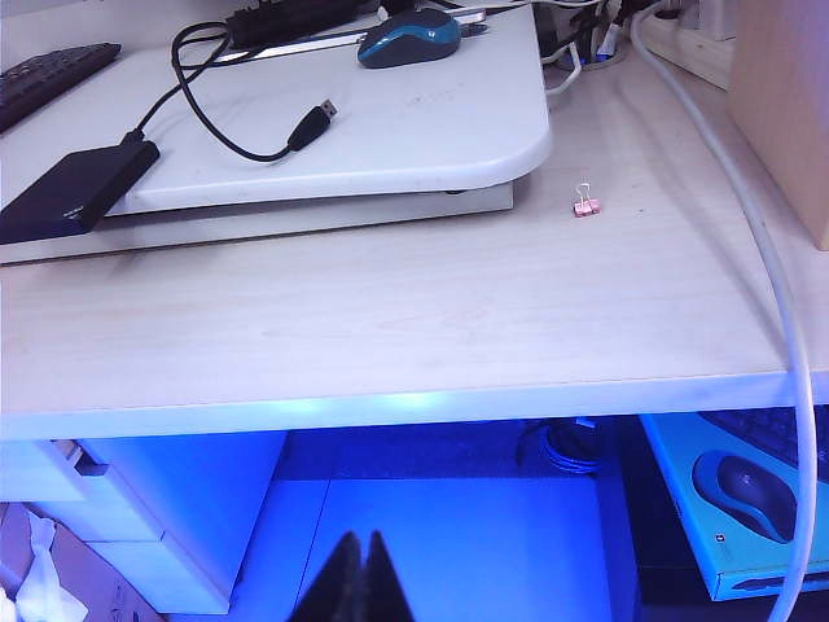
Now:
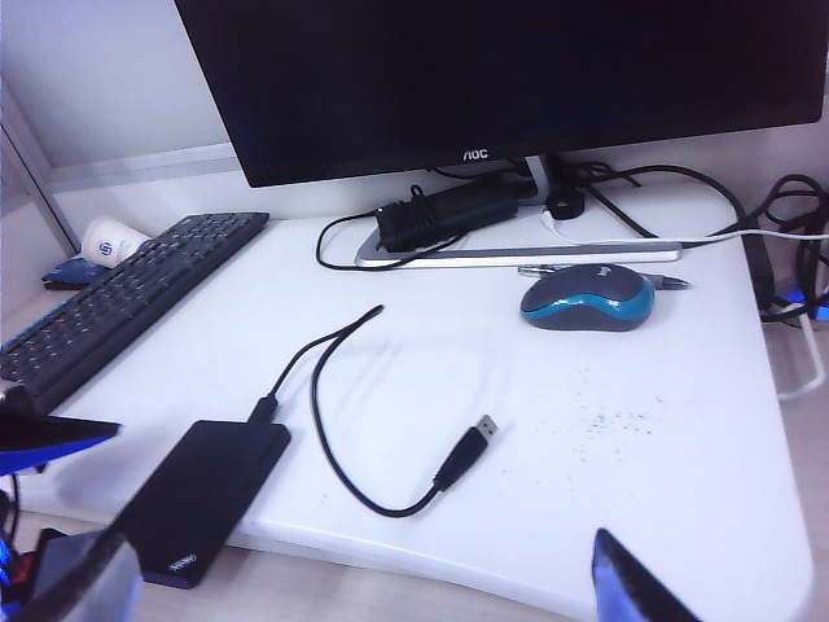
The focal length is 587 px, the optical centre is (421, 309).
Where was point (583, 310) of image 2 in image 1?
[405, 40]
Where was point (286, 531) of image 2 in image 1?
[165, 195]
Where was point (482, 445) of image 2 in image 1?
[325, 121]
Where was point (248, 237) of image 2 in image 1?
[102, 64]
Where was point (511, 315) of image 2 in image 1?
[350, 68]
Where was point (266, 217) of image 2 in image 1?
[117, 47]
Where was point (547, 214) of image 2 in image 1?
[381, 9]
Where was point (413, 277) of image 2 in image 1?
[266, 62]
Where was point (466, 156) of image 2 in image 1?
out of view
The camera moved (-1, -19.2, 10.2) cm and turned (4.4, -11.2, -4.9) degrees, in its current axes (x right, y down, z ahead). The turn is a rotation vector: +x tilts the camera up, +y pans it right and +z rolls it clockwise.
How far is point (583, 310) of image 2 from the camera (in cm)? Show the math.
Match in image 1: (405, 40)
Lens distortion: small
Corrected for the turn = (405, 40) rotated by (-4.4, 11.2, 4.9) degrees = (540, 93)
Parallax in y = 93 - 310 = -217 px
Pixels from centre = 93 - 309 = -216 px
Depth = (focal length × move down - pixels from centre × move ahead) / parallax = (587 × (-19.2) - (-216) × 10.2) / (-217) = (-11270.4 - (-2203.2)) / (-217) = -9067.2 / (-217) = 41.8 cm
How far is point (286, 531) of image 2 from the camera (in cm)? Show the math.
Match in image 1: (165, 195)
Lens distortion: small
Corrected for the turn = (165, 195) rotated by (-4.4, 11.2, 4.9) degrees = (302, 232)
Parallax in y = 232 - 531 = -299 px
Pixels from centre = 232 - 309 = -77 px
Depth = (focal length × move down - pixels from centre × move ahead) / parallax = (587 × (-19.2) - (-77) × 10.2) / (-299) = (-11270.4 - (-785.4)) / (-299) = -10485 / (-299) = 35.1 cm
